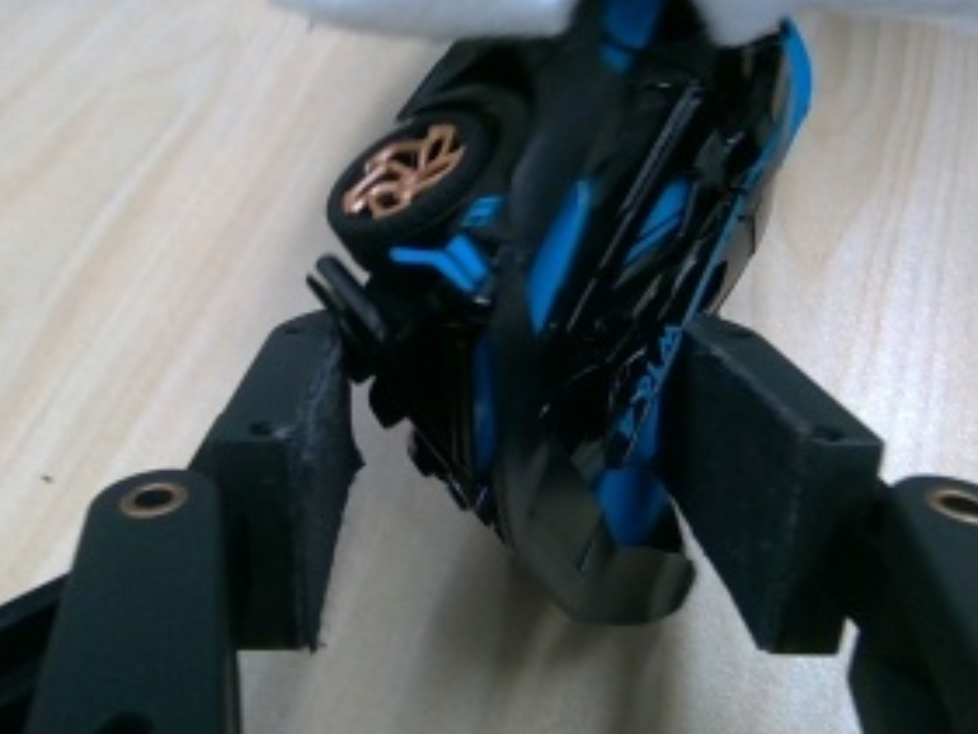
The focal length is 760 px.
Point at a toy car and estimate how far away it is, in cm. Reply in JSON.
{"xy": [551, 206], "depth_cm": 8.1}
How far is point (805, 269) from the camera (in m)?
0.149
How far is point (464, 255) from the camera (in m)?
0.078
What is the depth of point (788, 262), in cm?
15.0
